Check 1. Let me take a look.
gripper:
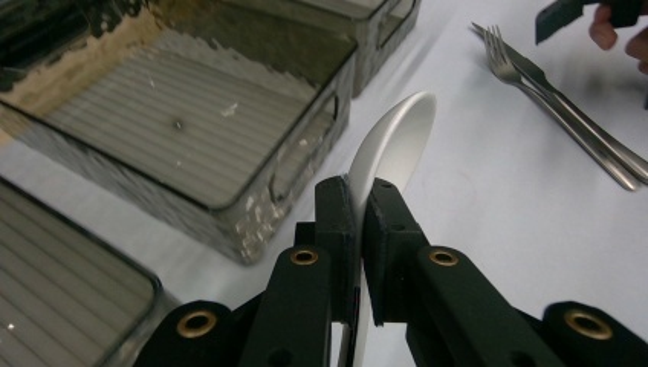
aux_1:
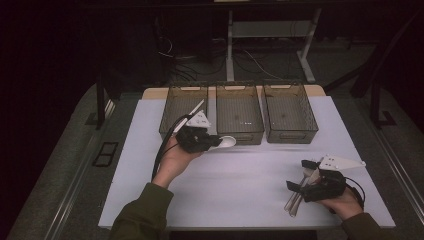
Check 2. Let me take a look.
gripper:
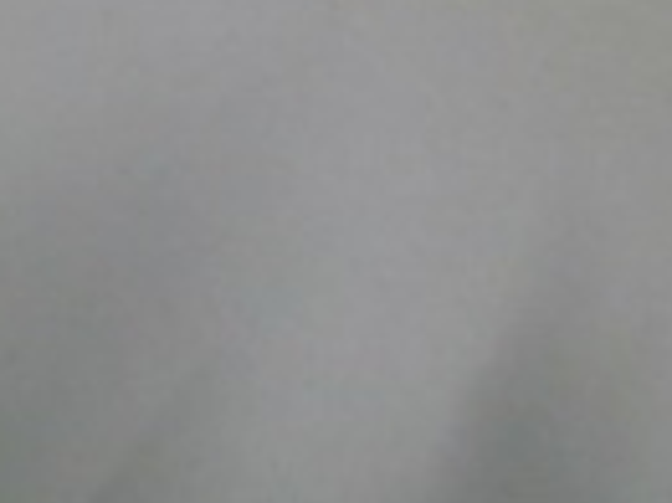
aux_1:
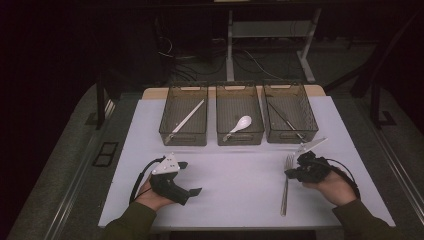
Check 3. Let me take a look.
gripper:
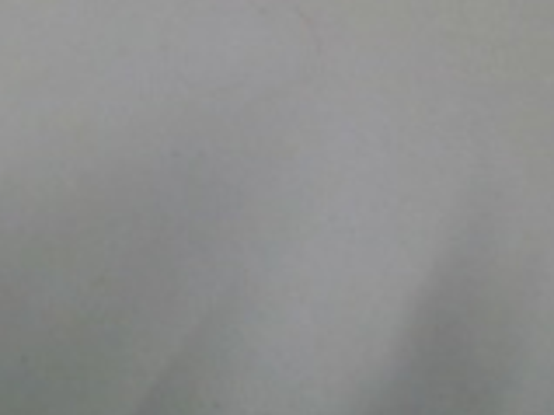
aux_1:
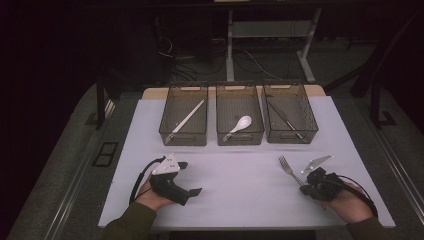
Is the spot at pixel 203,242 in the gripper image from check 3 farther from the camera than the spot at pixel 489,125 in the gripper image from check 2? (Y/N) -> N
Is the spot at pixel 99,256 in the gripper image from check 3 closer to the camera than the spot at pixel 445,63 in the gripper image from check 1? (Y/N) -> Y
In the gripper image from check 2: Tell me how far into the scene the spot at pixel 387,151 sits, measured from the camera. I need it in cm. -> 17cm
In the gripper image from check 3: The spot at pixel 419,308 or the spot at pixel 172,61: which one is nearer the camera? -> The spot at pixel 419,308
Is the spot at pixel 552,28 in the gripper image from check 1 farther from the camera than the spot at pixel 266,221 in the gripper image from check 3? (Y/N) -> Y
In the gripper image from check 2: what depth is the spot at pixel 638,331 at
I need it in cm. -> 16cm
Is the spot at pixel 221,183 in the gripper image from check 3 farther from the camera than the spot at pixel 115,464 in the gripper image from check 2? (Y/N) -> Y
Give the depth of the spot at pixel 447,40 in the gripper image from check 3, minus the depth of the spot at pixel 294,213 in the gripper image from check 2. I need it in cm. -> 3cm
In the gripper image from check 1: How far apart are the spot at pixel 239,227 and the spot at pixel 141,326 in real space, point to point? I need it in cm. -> 6cm
